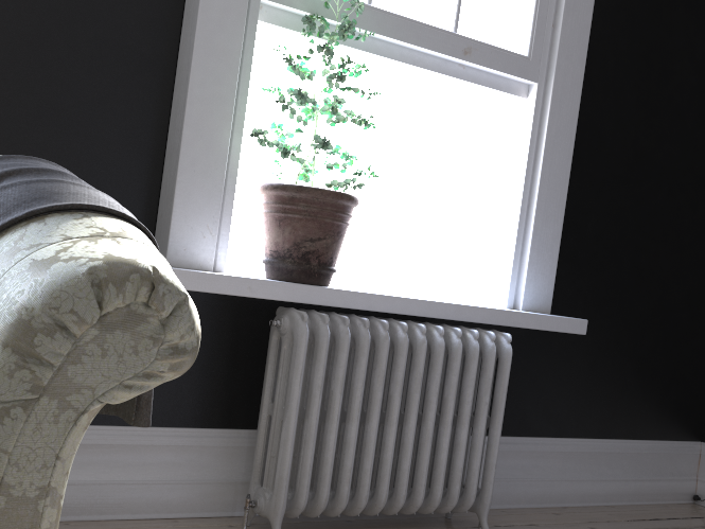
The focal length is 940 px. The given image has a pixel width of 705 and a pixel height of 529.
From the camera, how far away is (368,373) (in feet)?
11.5

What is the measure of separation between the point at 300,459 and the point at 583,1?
2377mm

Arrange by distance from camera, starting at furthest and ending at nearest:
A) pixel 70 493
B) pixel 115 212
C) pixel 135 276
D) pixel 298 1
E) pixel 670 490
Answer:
1. pixel 670 490
2. pixel 298 1
3. pixel 70 493
4. pixel 115 212
5. pixel 135 276

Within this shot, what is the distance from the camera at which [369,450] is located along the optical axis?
3430 millimetres

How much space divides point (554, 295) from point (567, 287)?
0.28 ft

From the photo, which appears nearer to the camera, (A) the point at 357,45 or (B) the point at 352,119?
(B) the point at 352,119

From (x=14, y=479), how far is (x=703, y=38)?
14.4 feet

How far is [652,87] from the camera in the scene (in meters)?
4.68

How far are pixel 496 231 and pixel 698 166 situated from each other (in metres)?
1.30

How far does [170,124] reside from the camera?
3325mm

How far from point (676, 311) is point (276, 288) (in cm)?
255

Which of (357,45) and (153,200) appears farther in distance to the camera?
(357,45)

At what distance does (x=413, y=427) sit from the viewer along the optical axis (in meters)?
3.53

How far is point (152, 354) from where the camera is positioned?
5.18 feet

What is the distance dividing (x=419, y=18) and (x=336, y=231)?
1.01 meters

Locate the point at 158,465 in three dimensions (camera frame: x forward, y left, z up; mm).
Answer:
(3369, 702, -729)

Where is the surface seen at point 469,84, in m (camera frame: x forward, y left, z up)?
(4.02, -0.49, 0.76)

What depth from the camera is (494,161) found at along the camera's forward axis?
4433mm

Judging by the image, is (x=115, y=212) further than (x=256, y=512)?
No

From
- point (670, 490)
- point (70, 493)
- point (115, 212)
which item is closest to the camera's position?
point (115, 212)

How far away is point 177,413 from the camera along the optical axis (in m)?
3.42

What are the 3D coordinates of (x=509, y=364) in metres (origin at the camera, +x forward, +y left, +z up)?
(3.76, -0.63, -0.40)

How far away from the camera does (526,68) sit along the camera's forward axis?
408 cm
